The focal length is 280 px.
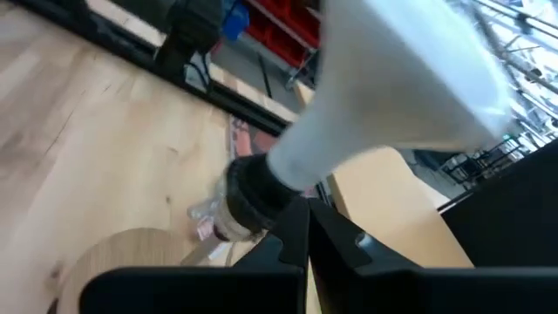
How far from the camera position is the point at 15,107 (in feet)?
1.013

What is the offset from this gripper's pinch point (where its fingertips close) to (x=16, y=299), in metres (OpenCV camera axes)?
(-0.214, 0.090, 0.107)

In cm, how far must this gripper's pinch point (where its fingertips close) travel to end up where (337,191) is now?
58.6

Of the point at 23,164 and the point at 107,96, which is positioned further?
the point at 107,96

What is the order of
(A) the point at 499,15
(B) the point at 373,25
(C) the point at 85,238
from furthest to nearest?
1. (A) the point at 499,15
2. (C) the point at 85,238
3. (B) the point at 373,25

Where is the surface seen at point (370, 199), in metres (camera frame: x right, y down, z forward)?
(0.246, 0.112, 0.775)

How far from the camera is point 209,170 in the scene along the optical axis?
447 millimetres

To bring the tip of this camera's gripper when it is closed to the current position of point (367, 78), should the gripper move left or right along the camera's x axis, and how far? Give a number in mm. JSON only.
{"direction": "right", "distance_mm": 28}

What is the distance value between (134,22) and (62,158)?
39.4cm

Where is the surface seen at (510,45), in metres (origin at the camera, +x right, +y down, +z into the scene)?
(3.270, -1.606, 3.979)

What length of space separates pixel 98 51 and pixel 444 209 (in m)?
1.310

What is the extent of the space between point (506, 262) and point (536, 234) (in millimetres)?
130

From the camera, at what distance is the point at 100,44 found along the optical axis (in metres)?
0.458

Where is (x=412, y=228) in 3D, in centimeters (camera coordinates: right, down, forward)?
(40.0, 21.3, 85.1)

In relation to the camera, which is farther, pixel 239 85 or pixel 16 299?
pixel 239 85

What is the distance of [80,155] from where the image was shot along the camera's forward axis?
322mm

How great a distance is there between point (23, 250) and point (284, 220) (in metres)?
0.275

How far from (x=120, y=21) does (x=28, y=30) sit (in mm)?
181

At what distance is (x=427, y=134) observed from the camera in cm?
12.4

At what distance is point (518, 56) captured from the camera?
3.960 m

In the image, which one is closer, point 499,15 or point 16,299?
point 16,299

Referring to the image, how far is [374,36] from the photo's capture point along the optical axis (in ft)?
0.365

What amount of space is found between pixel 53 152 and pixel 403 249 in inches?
28.70

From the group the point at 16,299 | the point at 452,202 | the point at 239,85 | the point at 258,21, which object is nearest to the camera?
the point at 16,299

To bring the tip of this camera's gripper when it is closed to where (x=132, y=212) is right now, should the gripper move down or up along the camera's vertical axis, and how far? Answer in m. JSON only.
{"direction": "down", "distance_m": 0.043}

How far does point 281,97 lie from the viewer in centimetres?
302.1

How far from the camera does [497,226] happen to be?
101.3 cm
